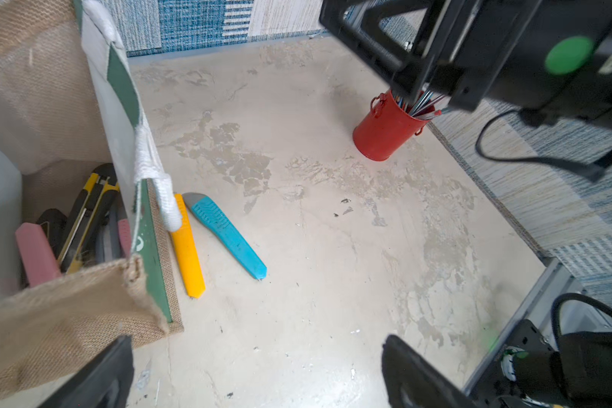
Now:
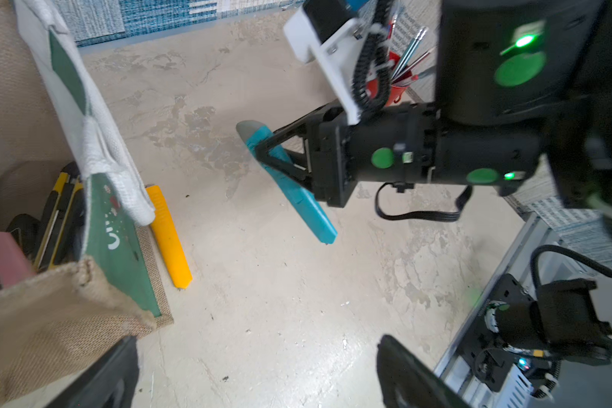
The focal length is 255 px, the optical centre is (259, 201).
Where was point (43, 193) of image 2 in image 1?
[73, 191]
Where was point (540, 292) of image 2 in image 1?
[563, 342]
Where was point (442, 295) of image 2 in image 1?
[456, 334]
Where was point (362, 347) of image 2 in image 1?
[371, 380]
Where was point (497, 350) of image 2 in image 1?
[514, 398]
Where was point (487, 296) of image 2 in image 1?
[504, 340]
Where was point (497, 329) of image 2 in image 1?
[514, 377]
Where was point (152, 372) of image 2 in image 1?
[158, 379]
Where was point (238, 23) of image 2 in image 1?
[267, 48]
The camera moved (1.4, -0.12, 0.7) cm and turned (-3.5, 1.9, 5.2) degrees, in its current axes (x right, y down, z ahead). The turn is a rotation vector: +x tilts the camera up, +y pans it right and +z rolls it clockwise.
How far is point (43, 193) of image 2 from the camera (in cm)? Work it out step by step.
In image 1: (73, 191)
Lens distortion: small
With the camera's turn undone = (73, 191) rotated by (3.5, -1.9, -5.2) degrees = (58, 193)
Shift in x = 58 - 43 = 15 px
Pixels from centre = 58 - 259 = -201 px
Depth = (focal length × move right - pixels from centre × move ahead) / shift = (255 × 1.4 - (-201) × 0.7) / 15 = (357 - (-140.7)) / 15 = 497.7 / 15 = 33.2 cm
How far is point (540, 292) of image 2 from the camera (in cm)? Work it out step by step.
In image 1: (563, 342)
Lens distortion: small, but non-square pixels can throw off triangulation
Depth by eye ≈ 35.4 cm
